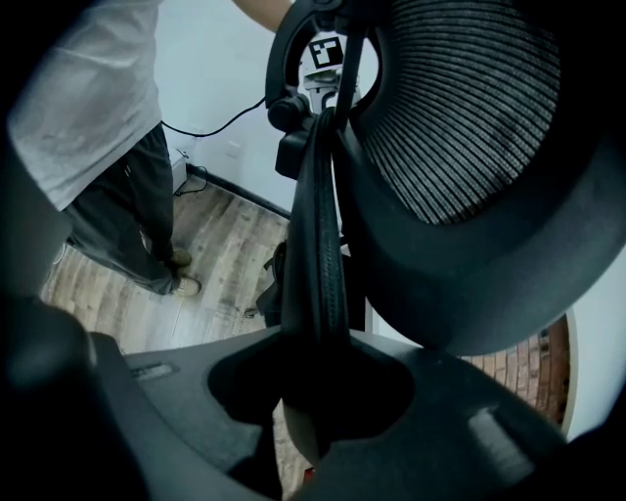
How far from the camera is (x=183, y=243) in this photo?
2.608 ft

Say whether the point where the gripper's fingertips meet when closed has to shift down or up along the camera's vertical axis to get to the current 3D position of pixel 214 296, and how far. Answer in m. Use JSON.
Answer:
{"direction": "down", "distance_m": 0.240}

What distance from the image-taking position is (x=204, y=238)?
0.891m

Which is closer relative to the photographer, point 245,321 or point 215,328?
point 215,328

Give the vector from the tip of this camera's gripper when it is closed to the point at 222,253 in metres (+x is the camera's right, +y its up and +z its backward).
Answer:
(-0.627, 0.024, -0.823)

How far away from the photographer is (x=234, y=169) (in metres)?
0.939

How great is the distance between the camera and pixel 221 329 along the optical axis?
2.497 feet

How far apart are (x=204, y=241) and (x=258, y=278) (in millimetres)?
462

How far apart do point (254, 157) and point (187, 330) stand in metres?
1.166

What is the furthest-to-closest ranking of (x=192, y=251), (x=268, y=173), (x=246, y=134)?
(x=268, y=173)
(x=192, y=251)
(x=246, y=134)

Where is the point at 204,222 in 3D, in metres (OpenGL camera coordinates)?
(-0.792, 0.198, -0.922)

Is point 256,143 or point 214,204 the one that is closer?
point 256,143

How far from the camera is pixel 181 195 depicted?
2.839 feet

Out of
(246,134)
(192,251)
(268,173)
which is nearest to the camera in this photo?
(246,134)

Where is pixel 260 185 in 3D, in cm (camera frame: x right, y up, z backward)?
(-41.3, 49.9, -105.4)

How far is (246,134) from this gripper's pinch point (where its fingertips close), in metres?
1.054

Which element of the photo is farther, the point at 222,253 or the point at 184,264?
the point at 222,253

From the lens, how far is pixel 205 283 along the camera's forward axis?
80.6cm

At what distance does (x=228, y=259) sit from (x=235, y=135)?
82.0 centimetres

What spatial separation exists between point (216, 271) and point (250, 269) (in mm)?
235

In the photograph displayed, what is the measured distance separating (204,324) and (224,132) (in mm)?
1194

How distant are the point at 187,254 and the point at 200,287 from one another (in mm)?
226

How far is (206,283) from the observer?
2.656 feet

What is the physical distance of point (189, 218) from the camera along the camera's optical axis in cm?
86.1

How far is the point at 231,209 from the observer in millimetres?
1070

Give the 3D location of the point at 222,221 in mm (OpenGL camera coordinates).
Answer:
(-690, 213, -1001)
